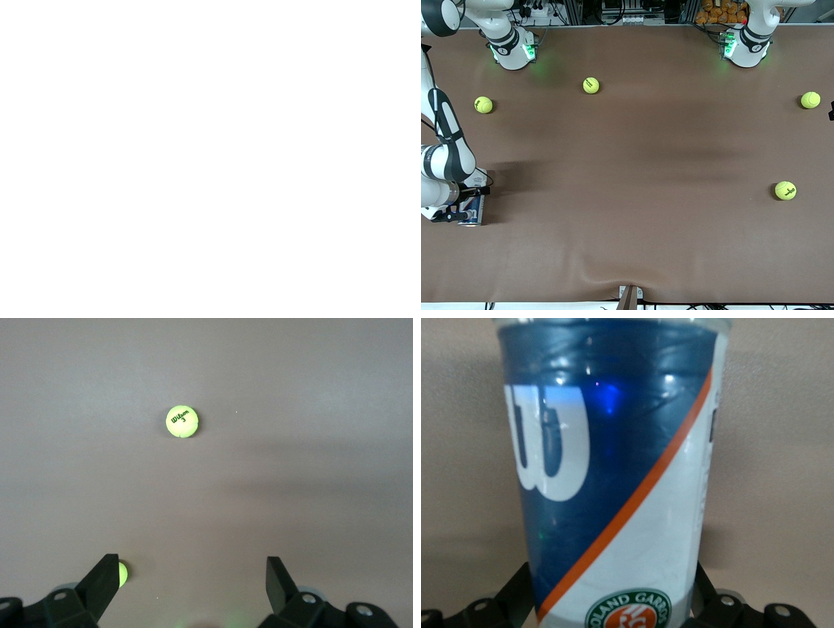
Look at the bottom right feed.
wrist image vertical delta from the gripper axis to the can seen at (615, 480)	up: 0.07 metres
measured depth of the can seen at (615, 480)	0.08 metres
